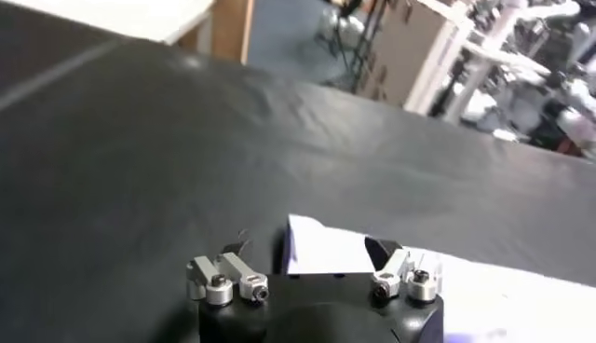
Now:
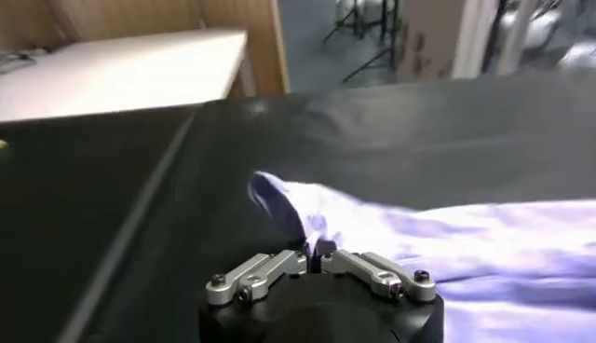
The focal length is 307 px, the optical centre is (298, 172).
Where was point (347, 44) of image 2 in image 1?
[321, 57]
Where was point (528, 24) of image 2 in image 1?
[471, 98]
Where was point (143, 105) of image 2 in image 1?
[60, 12]
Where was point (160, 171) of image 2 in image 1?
[39, 83]
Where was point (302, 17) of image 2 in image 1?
[286, 15]
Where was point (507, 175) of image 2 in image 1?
[412, 206]
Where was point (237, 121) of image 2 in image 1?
[163, 66]
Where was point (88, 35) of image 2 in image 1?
out of view
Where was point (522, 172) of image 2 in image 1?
[426, 208]
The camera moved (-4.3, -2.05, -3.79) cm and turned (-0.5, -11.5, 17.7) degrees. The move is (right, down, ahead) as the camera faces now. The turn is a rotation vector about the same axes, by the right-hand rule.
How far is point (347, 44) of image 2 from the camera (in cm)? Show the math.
Same point in image 1: (321, 57)
Lens distortion: small
Corrected for the turn = (321, 57) rotated by (0.5, 11.5, -17.7) degrees = (346, 40)
Disparity in y = 40 − 44 = -4 px, too small to triangulate
Depth by eye ≈ 311.6 cm
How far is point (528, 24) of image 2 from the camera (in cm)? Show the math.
Same point in image 1: (471, 98)
Lens distortion: small
Corrected for the turn = (471, 98) rotated by (0.5, 11.5, -17.7) degrees = (525, 18)
Disparity in y = 18 − 24 = -6 px, too small to triangulate
Depth by eye ≈ 131.4 cm
